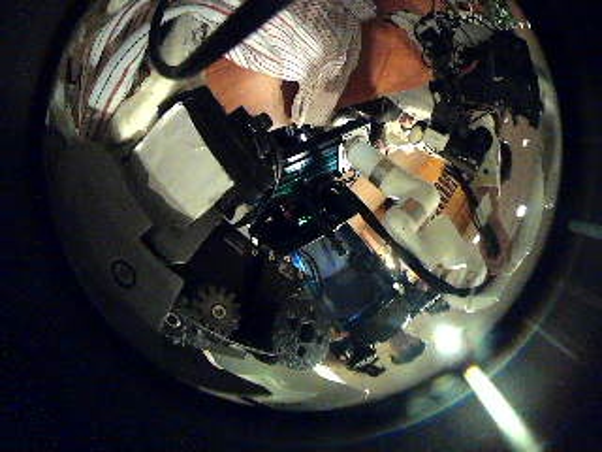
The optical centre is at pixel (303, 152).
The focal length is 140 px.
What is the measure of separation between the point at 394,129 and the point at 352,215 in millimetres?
655

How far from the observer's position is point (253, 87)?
7.88 inches

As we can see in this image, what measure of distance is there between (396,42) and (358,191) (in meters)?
2.67

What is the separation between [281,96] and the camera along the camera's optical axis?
0.753ft

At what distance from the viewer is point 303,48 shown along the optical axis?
0.609 feet

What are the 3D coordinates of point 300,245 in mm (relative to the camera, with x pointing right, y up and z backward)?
(-9, -265, -360)

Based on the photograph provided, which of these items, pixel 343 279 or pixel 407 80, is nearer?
pixel 407 80

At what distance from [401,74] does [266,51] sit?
38.0 centimetres

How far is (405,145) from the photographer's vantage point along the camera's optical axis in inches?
32.22

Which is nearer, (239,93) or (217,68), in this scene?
(217,68)

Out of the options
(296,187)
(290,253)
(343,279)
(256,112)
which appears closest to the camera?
(256,112)

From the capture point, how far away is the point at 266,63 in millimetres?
178

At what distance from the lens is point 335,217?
0.42 metres

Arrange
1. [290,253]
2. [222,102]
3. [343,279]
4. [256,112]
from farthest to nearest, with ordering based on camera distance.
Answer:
[343,279] → [290,253] → [256,112] → [222,102]

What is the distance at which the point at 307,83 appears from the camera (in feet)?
0.68

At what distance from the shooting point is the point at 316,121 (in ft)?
0.93

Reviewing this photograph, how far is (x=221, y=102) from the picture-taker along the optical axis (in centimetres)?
19.0

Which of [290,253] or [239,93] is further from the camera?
[290,253]

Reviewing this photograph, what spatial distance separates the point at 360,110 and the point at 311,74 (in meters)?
0.73

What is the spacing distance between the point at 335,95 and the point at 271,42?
154 millimetres

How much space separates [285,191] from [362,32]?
0.47m

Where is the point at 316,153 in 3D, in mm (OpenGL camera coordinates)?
(41, -3, -424)

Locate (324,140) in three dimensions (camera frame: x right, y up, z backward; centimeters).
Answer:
(6.3, 3.6, -41.7)
